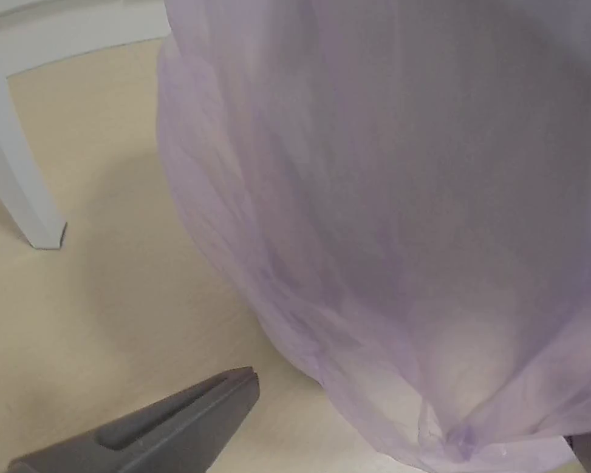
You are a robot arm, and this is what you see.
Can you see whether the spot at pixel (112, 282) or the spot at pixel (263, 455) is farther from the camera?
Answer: the spot at pixel (112, 282)
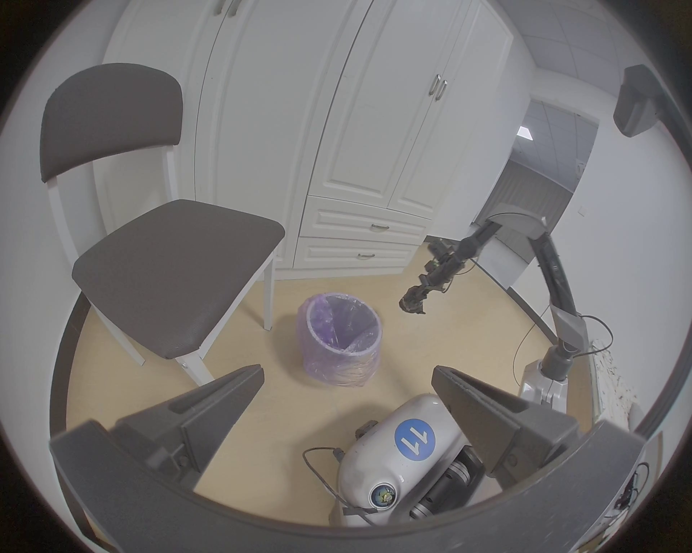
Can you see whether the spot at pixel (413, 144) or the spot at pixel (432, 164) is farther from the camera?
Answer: the spot at pixel (432, 164)
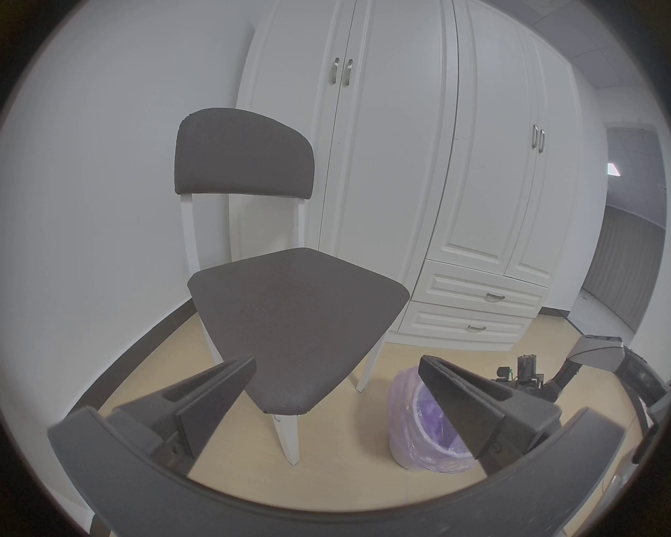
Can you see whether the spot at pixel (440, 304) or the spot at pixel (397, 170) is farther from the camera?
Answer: the spot at pixel (440, 304)
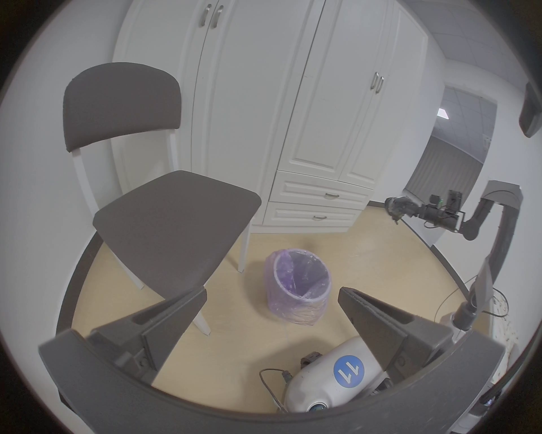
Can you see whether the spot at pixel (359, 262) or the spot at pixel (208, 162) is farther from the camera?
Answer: the spot at pixel (359, 262)
